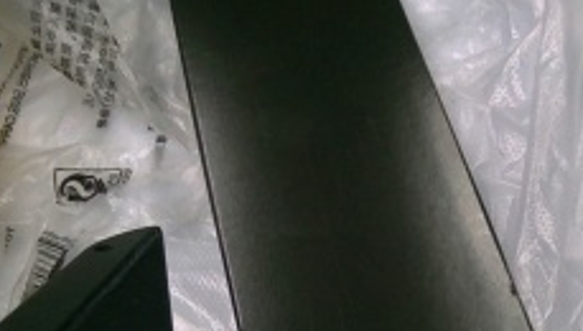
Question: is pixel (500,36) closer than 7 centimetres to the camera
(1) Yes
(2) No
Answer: 2

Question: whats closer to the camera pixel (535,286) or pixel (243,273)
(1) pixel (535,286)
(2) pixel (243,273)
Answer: 2

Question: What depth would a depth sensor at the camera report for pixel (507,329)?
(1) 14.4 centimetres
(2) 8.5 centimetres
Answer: 2

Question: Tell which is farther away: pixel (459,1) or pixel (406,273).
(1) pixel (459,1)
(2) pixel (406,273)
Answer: 1

